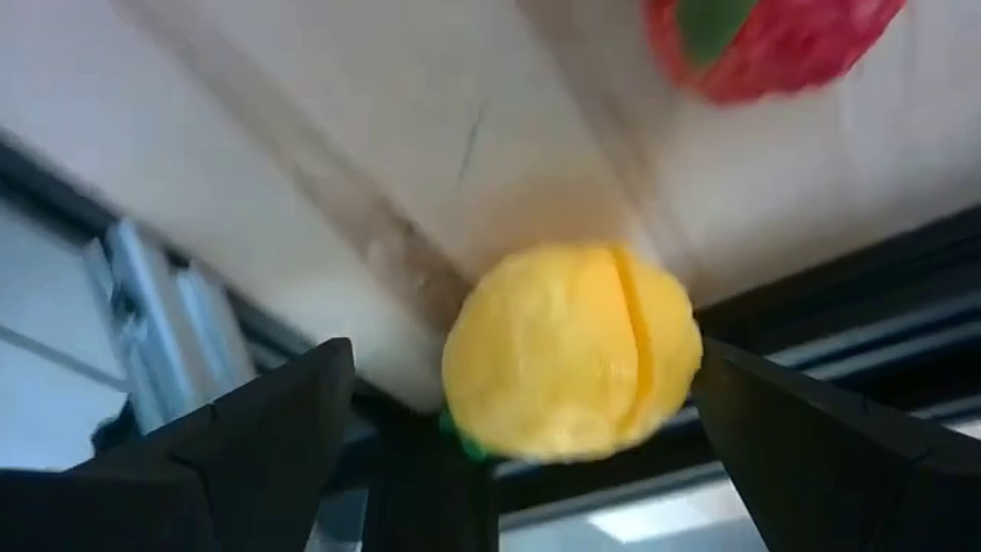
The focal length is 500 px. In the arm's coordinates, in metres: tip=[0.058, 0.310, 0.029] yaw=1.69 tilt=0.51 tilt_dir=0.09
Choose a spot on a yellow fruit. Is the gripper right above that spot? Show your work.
Yellow fruit: at (572, 351)
Spot straight below the gripper: (536, 358)
Gap right in the picture ≈ 0.006 m
Gap up in the picture ≈ 0.010 m
Picture right, in the arm's axes = (cos(yaw), sin(yaw)) = (cos(1.69), sin(1.69)) = (-0.119, 0.993)
Picture up, in the arm's axes = (-sin(yaw), cos(yaw)) = (-0.993, -0.119)
Move = gap right × picture right + gap up × picture up = 0.006 × (-0.119, 0.993) + 0.010 × (-0.993, -0.119) = (-0.011, 0.005) m
Goal = tip + move = (0.058, 0.310) + (-0.011, 0.005) = (0.047, 0.315) m
Distance to move = √((-0.011)² + 0.005²) = 0.012 m
Lined up (within 0.02 m)? 0.012 < 0.02, so yes
